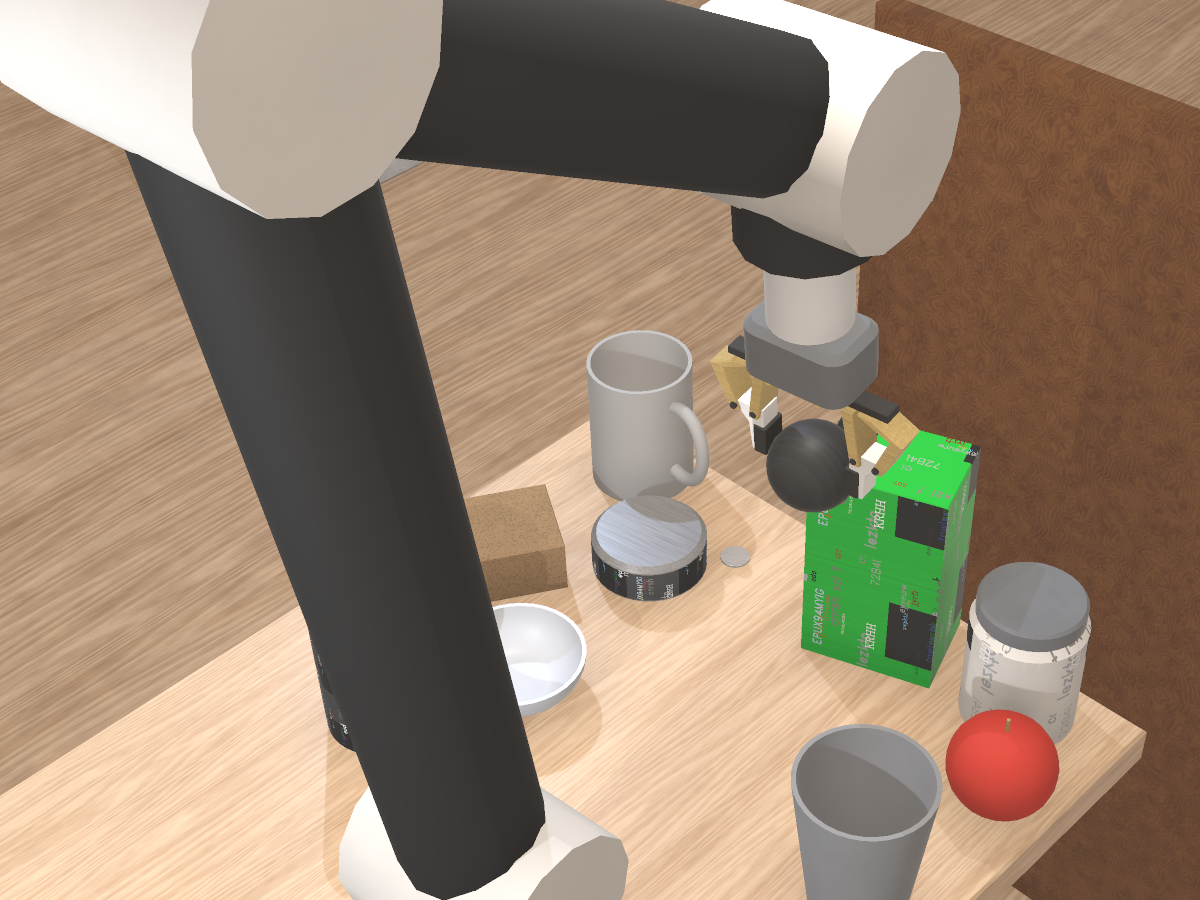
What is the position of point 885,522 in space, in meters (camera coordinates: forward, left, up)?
(1.160, -0.183, -0.047)

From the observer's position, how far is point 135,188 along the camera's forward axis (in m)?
3.213

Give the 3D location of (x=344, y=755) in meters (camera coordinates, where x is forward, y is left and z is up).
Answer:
(1.211, 0.171, -0.205)

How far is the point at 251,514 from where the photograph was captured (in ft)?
8.274

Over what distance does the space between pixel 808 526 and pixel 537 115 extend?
55.8 centimetres

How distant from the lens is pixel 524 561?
129.9cm

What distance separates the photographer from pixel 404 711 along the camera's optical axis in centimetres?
80.6

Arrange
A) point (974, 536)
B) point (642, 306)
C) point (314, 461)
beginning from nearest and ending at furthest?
point (314, 461)
point (974, 536)
point (642, 306)

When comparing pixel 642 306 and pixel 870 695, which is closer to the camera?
pixel 870 695

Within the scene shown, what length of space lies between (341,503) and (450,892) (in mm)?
292

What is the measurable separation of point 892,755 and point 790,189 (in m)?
0.371

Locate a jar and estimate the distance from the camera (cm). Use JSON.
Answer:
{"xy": [1026, 646], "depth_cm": 112.5}

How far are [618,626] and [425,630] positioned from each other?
0.529 m

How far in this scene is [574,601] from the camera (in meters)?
1.314

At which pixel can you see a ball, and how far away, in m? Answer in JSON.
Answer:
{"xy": [809, 465], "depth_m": 1.064}

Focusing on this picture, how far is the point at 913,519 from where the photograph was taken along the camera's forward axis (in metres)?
1.147

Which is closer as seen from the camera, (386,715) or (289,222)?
(289,222)

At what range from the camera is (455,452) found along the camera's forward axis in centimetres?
260.8

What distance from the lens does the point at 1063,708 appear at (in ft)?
3.818
